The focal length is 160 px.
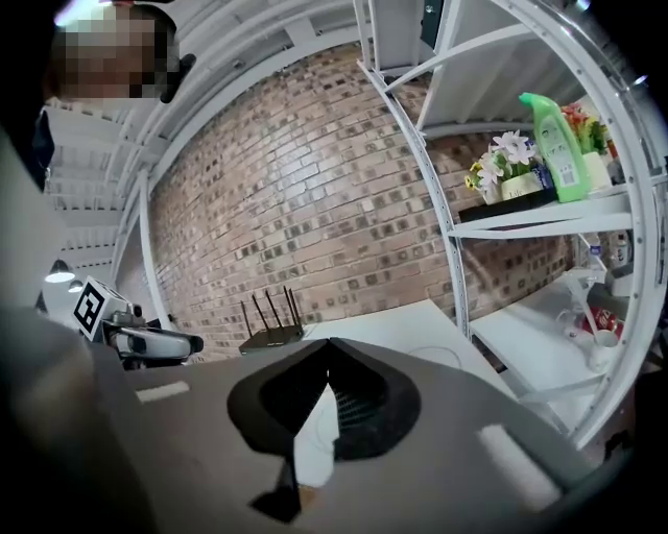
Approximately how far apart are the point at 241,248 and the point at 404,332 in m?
0.853

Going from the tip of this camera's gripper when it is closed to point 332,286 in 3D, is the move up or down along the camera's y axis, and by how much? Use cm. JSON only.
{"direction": "down", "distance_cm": 6.0}

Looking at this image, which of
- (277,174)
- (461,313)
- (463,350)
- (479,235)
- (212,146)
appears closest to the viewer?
(463,350)

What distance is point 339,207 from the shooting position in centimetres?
64.4

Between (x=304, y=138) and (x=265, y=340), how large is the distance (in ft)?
3.033

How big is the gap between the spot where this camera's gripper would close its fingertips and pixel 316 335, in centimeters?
56.2

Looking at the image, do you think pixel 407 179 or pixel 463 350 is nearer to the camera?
pixel 463 350

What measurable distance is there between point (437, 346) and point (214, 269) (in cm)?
116.5

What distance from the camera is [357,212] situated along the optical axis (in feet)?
2.063

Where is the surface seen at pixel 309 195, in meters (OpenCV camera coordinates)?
(-0.109, -0.293, 0.667)

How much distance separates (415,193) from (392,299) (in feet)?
1.481

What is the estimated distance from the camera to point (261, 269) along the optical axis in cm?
76.9

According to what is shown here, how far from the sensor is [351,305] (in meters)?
0.680

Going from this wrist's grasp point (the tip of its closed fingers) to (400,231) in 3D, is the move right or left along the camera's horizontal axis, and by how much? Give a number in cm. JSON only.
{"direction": "right", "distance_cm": 27.4}

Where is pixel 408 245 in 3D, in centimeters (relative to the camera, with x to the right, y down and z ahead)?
(30.1, -6.2, 59.6)

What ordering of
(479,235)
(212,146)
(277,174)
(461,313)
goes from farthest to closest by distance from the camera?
(212,146), (277,174), (461,313), (479,235)

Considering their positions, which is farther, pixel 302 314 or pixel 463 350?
pixel 302 314

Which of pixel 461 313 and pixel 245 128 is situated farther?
pixel 245 128

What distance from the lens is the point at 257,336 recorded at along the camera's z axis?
2.045 ft

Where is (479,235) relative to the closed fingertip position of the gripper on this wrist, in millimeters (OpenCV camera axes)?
(385, -120, 212)

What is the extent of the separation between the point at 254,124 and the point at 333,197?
0.697 metres

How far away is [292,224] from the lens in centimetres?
70.3

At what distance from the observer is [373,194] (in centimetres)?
60.5

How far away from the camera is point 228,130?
2.379ft

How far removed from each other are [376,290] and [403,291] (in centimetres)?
11.5

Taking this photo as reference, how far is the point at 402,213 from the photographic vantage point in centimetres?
58.7

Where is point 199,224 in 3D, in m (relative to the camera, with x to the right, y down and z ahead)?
(-0.905, -0.245, 0.857)
